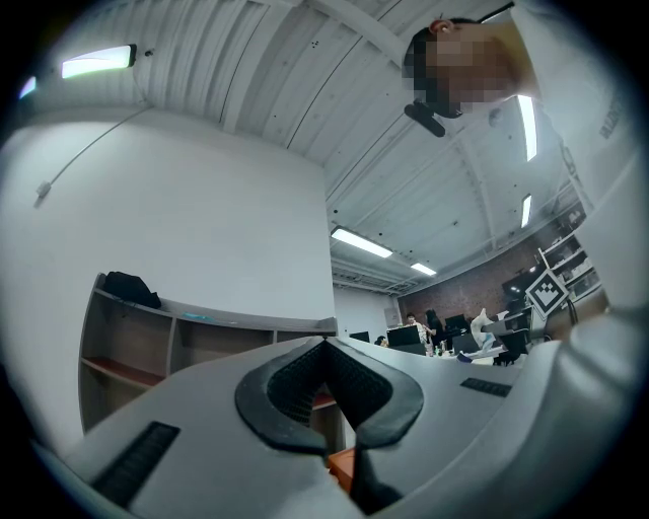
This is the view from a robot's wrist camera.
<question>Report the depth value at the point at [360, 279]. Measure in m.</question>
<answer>Maybe 4.30 metres.</answer>
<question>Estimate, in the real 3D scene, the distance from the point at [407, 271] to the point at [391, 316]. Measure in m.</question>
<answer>1.86 metres or so.</answer>
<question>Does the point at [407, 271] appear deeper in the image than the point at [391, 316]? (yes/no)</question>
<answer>No.</answer>
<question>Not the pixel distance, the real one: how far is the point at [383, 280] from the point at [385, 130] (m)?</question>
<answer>Around 3.99 metres, point to point.</answer>
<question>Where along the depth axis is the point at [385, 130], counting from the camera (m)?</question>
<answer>1.22 metres, roughly.</answer>
